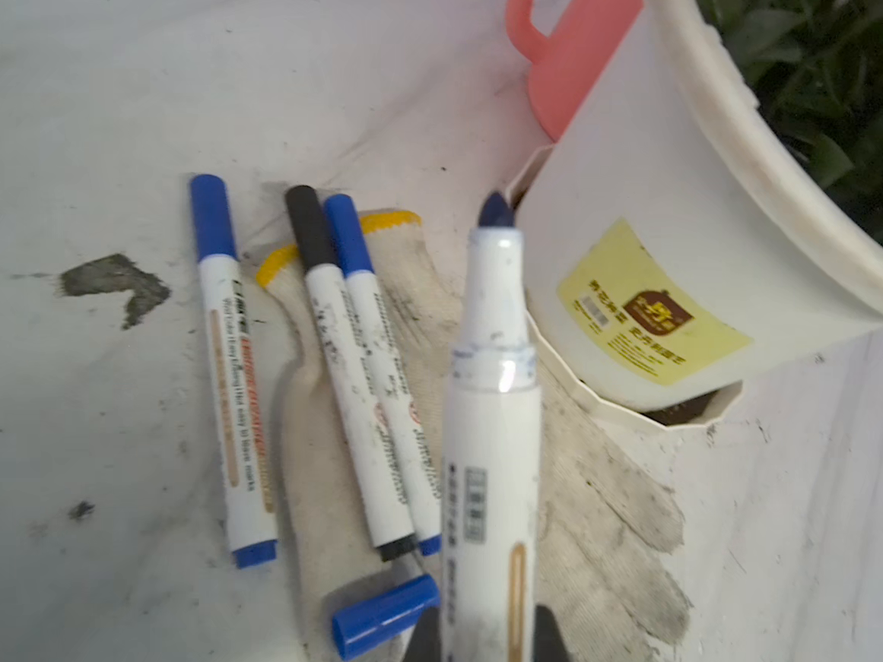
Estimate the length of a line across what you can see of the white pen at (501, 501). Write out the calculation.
True size ≈ 1.2 cm
Edge pixels: (442, 500), (539, 503)
Size in pixels = √((539 − 442)² + (503 − 500)²) = 97 px
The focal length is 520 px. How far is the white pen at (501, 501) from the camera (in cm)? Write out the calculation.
Depth = focal length × true size / size in pixels = 520 × 1.2 / 97 = 6.4 cm
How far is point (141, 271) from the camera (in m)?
0.188
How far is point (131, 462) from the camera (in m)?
0.165
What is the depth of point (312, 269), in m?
0.196
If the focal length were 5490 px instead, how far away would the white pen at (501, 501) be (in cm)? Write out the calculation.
Depth = focal length × true size / size in pixels = 5490 × 1.2 / 97 = 67.9 cm
